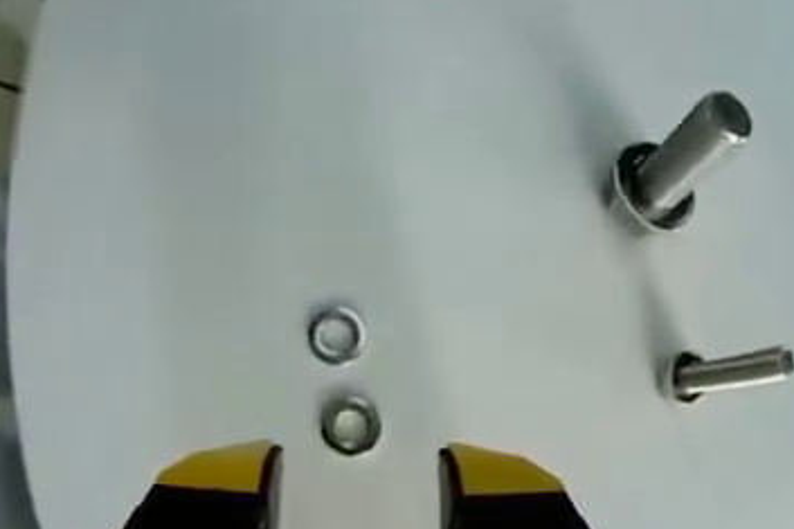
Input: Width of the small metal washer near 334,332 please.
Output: 0.018m
